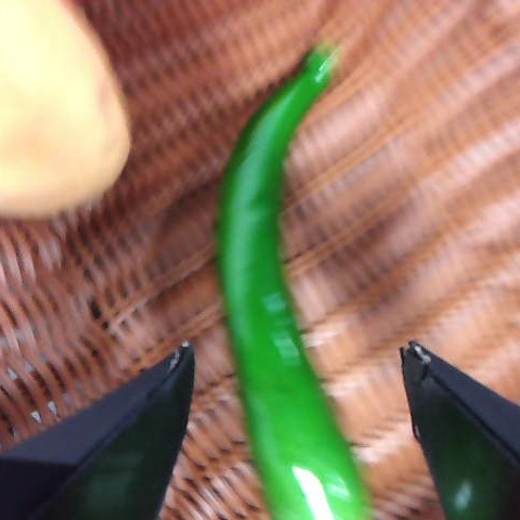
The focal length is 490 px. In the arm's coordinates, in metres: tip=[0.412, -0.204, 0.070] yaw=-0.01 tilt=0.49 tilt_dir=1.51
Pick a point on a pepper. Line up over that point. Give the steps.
Pepper: at (303, 455)
Going straight down, the gripper lands at: (299, 355)
Offset right in the picture ≈ 0.001 m
Offset up in the picture ≈ -0.029 m
Picture right, in the arm's axes = (cos(yaw), sin(yaw)) = (cos(-0.01), sin(-0.01)) = (1.000, -0.010)
Picture up, in the arm's axes = (-sin(yaw), cos(yaw)) = (0.010, 1.000)
Move = offset right · picture right + offset up · picture up = 0.001 · (1.000, -0.010) + (-0.029) · (0.010, 1.000) = (0.001, -0.029) m
Target = tip + move = (0.412, -0.204) + (0.001, -0.029) = (0.413, -0.233) m
Length of the move = √(0.001² + (-0.029)²) = 0.029 m
Lined up before the move (within 0.02 m)? 0.029 ≥ 0.02, so no
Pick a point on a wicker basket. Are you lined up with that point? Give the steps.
Wicker basket: at (462, 217)
Going straight down, the gripper lands at: (299, 355)
Offset right in the picture ≈ 0.063 m
Offset up in the picture ≈ 0.050 m
Picture right, in the arm's axes = (cos(yaw), sin(yaw)) = (cos(-0.01), sin(-0.01)) = (1.000, -0.010)
Picture up, in the arm's axes = (-sin(yaw), cos(yaw)) = (0.010, 1.000)
Move = offset right · picture right + offset up · picture up = 0.063 · (1.000, -0.010) + 0.050 · (0.010, 1.000) = (0.064, 0.049) m
Target = tip + move = (0.412, -0.204) + (0.064, 0.049) = (0.476, -0.155) m
Length of the move = √(0.064² + 0.049²) = 0.081 m
Lined up (within 0.02 m)? 0.081 ≥ 0.02, so no
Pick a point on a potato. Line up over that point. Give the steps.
Potato: at (38, 121)
Going straight down, the gripper lands at: (299, 355)
Offset right in the picture ≈ -0.069 m
Offset up in the picture ≈ 0.064 m
Picture right, in the arm's axes = (cos(yaw), sin(yaw)) = (cos(-0.01), sin(-0.01)) = (1.000, -0.010)
Picture up, in the arm's axes = (-sin(yaw), cos(yaw)) = (0.010, 1.000)
Move = offset right · picture right + offset up · picture up = -0.069 · (1.000, -0.010) + 0.064 · (0.010, 1.000) = (-0.068, 0.065) m
Target = tip + move = (0.412, -0.204) + (-0.068, 0.065) = (0.344, -0.139) m
Length of the move = √((-0.068)² + 0.065²) = 0.094 m
Lined up before the move (within 0.02 m)? 0.094 ≥ 0.02, so no
